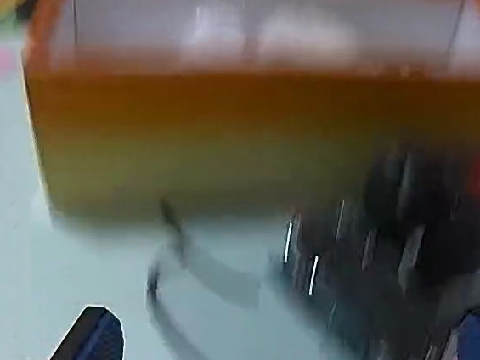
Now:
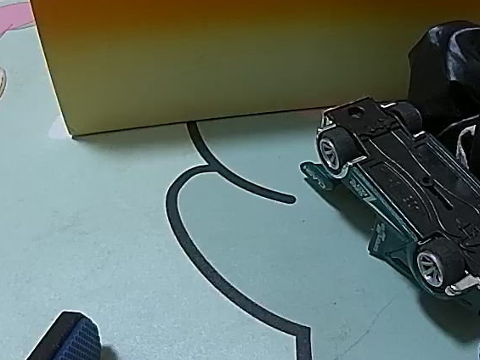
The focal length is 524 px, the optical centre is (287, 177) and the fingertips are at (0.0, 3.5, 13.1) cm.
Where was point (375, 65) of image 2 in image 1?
[332, 170]
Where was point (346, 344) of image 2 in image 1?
out of view
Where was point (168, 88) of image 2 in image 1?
[147, 179]
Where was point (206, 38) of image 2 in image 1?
[187, 148]
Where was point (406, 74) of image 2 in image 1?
[361, 182]
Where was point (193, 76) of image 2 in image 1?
[171, 171]
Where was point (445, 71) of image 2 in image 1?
[396, 203]
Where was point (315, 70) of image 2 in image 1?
[280, 168]
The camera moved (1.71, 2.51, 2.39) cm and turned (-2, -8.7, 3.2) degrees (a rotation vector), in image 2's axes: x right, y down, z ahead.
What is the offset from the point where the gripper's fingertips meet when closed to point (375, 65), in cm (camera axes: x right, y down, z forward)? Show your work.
Match in image 1: (332, 170)
Lens distortion: small
With the camera's turn undone = (332, 170) rotated by (2, 8.7, -3.2) degrees = (413, 146)
Parallax in y = 146 − 65 = 81 px
Pixels from centre = 146 − 177 = -31 px
Depth = (focal length × move down − pixels from centre × move ahead) / parallax = (524 × 2.51 − (-31) × 2.39) / 81 = (1315.24 − (-74.09)) / 81 = 1389.33 / 81 = 17.2 cm
Right of the camera ≈ 3.0 cm
Down from the camera ≈ -3.8 cm
From the fingertips = (right, down, depth) − fingertips = (3.0, -3.8, 17.2) − (0.0, 3.5, 13.1) = (3.0, -7.3, 4.1) cm
Would the fingertips close on that exact spot? no
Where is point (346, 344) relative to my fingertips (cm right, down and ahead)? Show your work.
Match in image 1: out of view, so can't triangulate
Estimated depth ≈ 11.9 cm
Right of the camera ≈ 1.4 cm
Down from the camera ≈ 4.0 cm
From the fingertips = (right, down, depth) − fingertips = (1.4, 4.0, 11.9) − (0.0, 3.5, 13.1) = (1.4, 0.5, -1.2) cm
Would the fingertips close on that exact spot? yes
